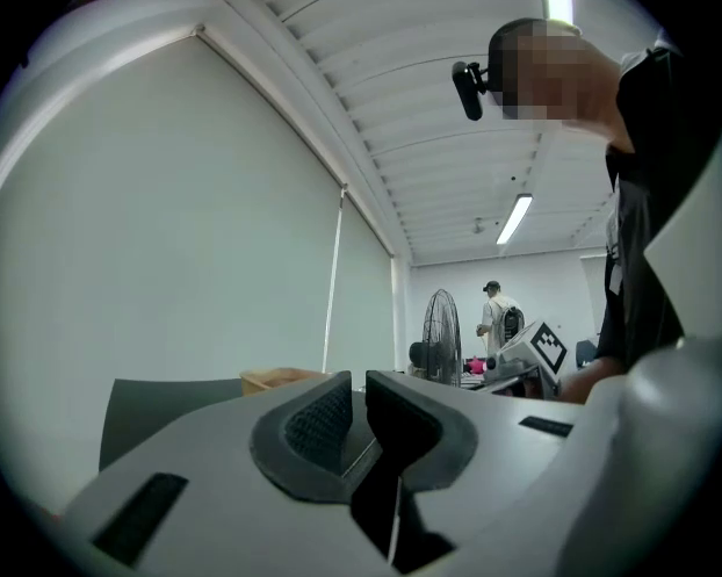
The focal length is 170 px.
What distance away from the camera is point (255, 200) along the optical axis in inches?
28.97

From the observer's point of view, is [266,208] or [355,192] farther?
[355,192]

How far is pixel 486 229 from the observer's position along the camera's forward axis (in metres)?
2.584

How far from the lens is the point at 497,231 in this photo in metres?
2.597

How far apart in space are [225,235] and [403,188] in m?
2.028

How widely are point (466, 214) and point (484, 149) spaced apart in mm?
1125

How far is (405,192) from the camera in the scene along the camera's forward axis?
6.650 ft

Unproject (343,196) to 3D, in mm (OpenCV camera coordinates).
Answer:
(-173, -892, 1570)

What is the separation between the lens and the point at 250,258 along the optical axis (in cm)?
72.1

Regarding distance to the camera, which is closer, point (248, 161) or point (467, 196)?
point (248, 161)

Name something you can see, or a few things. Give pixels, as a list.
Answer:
- person [498, 315]

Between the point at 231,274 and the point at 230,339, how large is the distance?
27.5 centimetres

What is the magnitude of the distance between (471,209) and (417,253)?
5.207ft

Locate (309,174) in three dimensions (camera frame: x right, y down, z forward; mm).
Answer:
(-380, -844, 1124)

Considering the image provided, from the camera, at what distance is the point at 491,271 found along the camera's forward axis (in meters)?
3.149

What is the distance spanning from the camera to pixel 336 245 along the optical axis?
4.701ft

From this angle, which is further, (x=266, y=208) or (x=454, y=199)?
(x=454, y=199)

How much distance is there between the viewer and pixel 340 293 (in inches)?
57.14
